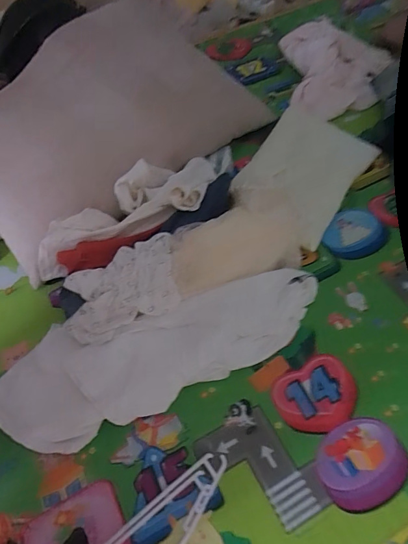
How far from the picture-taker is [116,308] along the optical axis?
67.8cm

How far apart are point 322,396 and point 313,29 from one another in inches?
40.36

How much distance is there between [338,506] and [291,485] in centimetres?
7.3

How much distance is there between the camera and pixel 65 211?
81.7 cm

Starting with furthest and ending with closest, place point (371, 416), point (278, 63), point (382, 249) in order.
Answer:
1. point (278, 63)
2. point (382, 249)
3. point (371, 416)

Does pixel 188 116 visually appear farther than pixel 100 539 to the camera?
Yes

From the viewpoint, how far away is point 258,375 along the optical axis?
0.682 metres

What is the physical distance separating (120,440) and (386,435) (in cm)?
44.0

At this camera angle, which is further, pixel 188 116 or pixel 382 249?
pixel 188 116

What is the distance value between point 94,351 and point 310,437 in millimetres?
393

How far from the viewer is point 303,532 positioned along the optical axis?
0.564 metres

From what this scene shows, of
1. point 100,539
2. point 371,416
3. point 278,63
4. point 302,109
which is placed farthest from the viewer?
point 278,63

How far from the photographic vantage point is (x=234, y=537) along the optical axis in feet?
1.856

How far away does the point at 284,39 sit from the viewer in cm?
112.7

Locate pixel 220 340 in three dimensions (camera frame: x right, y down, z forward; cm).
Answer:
(3.0, 12.5, 69.4)

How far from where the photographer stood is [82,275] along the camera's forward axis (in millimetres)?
695

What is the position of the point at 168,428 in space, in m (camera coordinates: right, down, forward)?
(-0.059, 0.264, 0.640)

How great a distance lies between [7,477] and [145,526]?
0.242 metres

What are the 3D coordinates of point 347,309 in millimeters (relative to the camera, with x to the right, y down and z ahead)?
(280, 73, 744)

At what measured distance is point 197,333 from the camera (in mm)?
693

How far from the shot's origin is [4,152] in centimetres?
87.8

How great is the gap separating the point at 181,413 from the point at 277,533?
0.226 metres

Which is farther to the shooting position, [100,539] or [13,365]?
[13,365]
